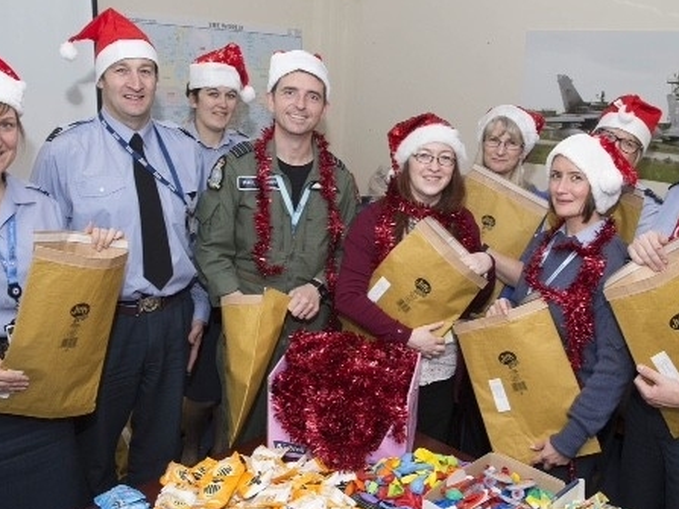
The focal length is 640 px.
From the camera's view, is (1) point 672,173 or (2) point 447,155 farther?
(1) point 672,173

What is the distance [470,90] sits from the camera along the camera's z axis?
138 inches

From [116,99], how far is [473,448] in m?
1.72

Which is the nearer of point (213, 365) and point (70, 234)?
point (70, 234)

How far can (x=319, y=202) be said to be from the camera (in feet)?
7.45

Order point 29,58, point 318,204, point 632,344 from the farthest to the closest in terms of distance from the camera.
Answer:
point 29,58
point 318,204
point 632,344

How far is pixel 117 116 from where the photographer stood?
85.2 inches

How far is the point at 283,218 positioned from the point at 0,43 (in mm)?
1442

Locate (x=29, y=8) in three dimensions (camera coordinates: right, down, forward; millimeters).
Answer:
(-1278, -1015, 2675)

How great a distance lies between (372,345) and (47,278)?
86 cm

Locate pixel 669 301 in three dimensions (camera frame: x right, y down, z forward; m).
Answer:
(0.78, 0.11, 1.52)

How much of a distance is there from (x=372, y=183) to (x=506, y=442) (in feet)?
5.85

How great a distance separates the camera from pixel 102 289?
1614mm

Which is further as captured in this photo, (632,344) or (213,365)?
(213,365)

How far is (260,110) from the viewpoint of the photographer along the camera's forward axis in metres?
3.78

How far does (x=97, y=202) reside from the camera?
6.71 feet

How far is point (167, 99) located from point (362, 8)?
142 cm

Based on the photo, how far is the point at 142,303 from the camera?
208 cm

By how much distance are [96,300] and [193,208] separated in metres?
0.73

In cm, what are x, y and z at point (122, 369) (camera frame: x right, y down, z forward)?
(-70, 37, 207)

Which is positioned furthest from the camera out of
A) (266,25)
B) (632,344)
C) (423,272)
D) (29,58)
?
(266,25)

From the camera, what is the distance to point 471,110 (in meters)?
3.52

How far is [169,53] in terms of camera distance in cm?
325
